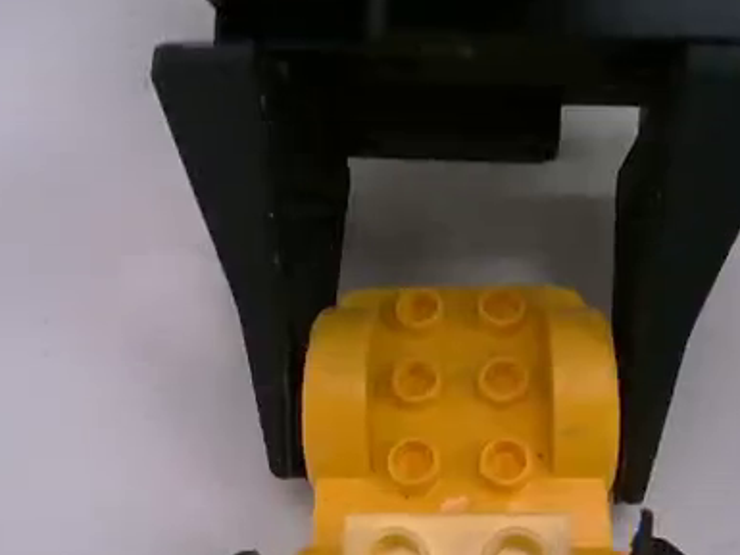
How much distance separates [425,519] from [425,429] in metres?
0.02

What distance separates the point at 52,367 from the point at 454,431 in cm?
10.0

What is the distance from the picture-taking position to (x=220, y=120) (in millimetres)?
126

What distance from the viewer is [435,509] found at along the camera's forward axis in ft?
0.41

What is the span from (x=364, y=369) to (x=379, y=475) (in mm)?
19

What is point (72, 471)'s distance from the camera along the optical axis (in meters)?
0.16

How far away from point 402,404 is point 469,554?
0.03 m

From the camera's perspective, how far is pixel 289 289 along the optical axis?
0.14 metres

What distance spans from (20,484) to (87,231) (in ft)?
0.23

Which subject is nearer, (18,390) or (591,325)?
(591,325)

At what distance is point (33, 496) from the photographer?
16.1cm

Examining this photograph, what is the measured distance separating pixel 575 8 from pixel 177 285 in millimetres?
117

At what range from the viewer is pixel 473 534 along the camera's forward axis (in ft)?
0.38

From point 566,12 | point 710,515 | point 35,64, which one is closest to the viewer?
point 566,12

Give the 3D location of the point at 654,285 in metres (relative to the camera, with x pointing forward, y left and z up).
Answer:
(0.119, -0.046, -0.001)

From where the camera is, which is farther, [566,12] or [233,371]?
[233,371]

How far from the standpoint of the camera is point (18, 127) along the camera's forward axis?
231 mm

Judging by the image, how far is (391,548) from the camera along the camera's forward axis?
11.6 cm

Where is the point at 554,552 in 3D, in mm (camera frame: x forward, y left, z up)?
(112, -29, -43)

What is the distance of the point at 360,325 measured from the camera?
14.0 cm

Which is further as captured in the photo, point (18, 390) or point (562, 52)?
point (18, 390)

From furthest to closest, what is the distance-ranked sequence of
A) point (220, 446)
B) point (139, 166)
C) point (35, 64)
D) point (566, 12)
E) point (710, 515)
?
point (35, 64) → point (139, 166) → point (220, 446) → point (710, 515) → point (566, 12)

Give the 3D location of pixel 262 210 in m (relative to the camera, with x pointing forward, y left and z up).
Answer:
(0.129, 0.018, 0.011)
